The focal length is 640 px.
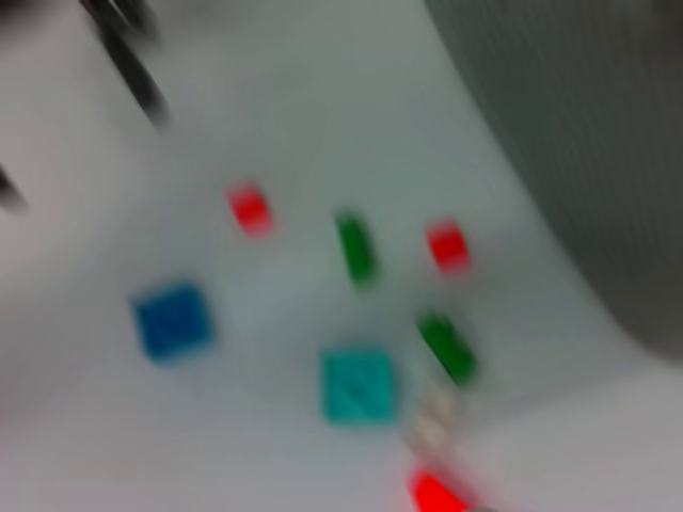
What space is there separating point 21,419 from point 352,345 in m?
0.167

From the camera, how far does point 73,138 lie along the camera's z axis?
363 mm

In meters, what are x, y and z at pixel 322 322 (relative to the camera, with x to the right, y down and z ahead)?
(-0.012, 0.031, 0.315)

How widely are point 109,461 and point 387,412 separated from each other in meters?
0.134

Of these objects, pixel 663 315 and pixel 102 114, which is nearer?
pixel 663 315

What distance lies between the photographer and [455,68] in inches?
13.60

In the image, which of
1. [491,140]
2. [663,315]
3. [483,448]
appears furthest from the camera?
[491,140]

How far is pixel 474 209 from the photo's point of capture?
1.055 ft

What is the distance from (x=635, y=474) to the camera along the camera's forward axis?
10.89 inches

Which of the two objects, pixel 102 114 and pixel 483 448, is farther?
pixel 102 114

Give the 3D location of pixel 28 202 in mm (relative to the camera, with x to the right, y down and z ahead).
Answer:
(-174, -31, 355)

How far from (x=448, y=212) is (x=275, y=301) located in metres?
0.097

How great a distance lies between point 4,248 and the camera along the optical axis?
349 millimetres

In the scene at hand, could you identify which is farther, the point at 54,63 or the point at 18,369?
the point at 54,63

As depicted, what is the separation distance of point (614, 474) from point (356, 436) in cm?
11.1

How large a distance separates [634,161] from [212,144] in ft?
0.718

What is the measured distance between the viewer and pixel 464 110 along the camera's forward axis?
0.338 m

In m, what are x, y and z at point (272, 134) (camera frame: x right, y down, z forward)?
(-0.041, -0.067, 0.348)

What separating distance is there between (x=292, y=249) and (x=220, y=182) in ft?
0.182

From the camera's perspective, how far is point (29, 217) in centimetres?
35.3

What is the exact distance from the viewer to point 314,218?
1.087 ft

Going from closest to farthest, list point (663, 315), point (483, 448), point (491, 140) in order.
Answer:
point (663, 315) → point (483, 448) → point (491, 140)

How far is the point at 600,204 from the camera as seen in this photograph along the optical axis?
0.247 m
